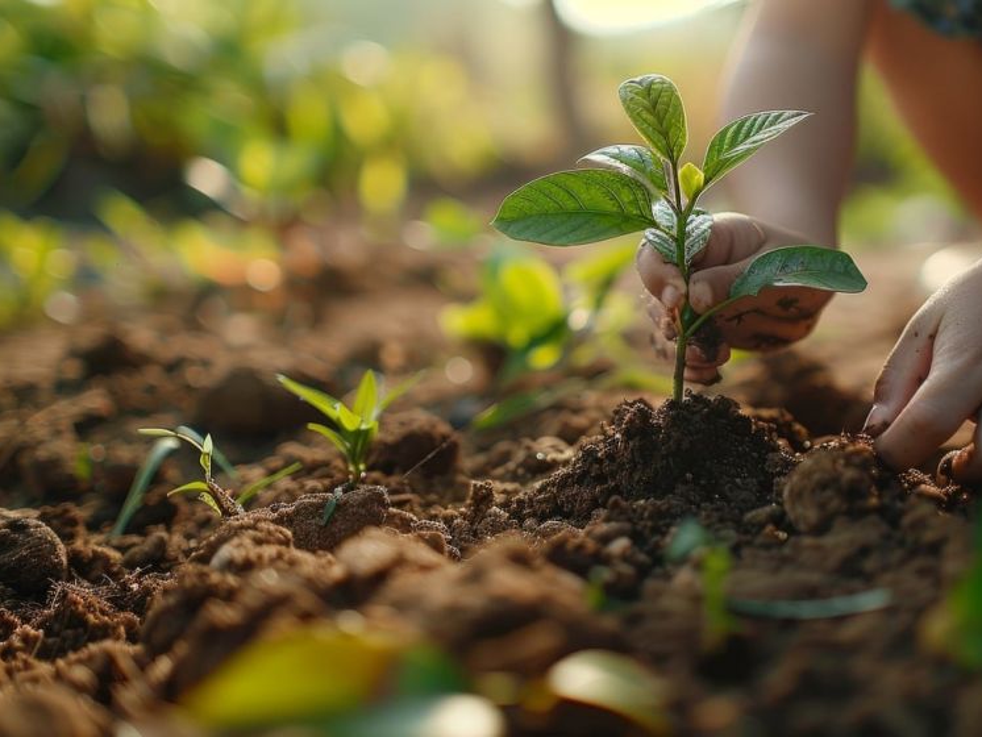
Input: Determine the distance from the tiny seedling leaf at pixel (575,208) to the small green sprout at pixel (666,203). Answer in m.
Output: 0.024 metres.
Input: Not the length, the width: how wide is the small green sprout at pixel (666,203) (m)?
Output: 0.090 metres.
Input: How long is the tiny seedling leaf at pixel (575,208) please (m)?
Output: 0.041 metres.
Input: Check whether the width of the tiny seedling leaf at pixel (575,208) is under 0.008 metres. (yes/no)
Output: No.
